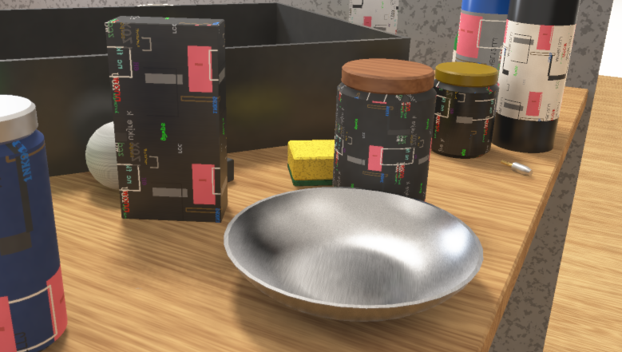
Can you tell me which is farther away, the bowl at (353, 252) or the jar at (464, 109)?
=> the jar
Which is closer to where the photo was taken from, the spot at (421, 97) or the plug at (518, 168)?
=> the spot at (421, 97)
I'm wondering how far the bowl at (353, 252) is from the spot at (25, 34).
=> 0.691 metres
Which of the spot at (479, 338) or the spot at (25, 34) is the shorter distance from the camera?
=> the spot at (479, 338)
